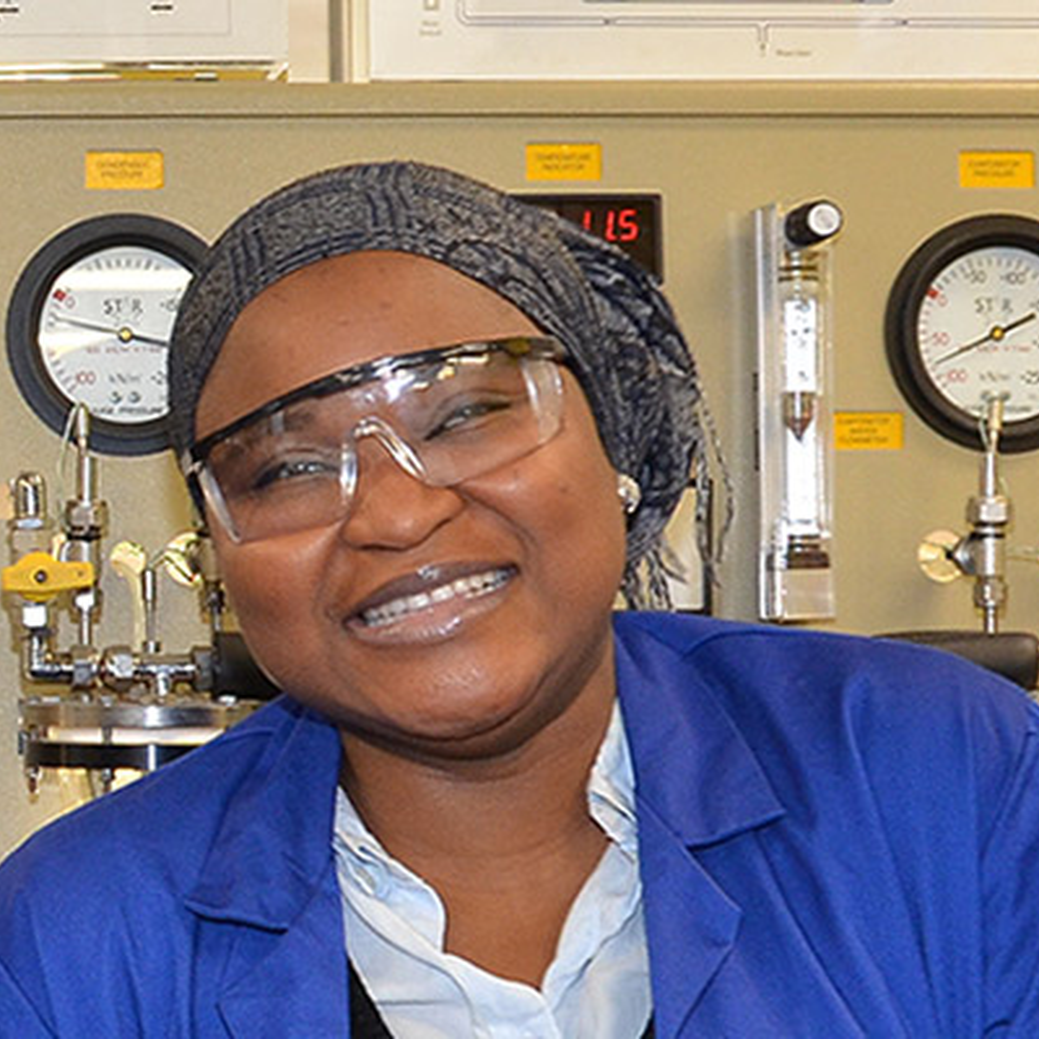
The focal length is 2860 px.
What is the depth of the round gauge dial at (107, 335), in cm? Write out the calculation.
Endpoints: (108, 213), (108, 457)
Real size ≈ 24.3 cm
Apparent size = 457 - 213 = 244 px
Distance = focal length × real size / apparent size = 2860 × 24.3 / 244 = 284.8 cm
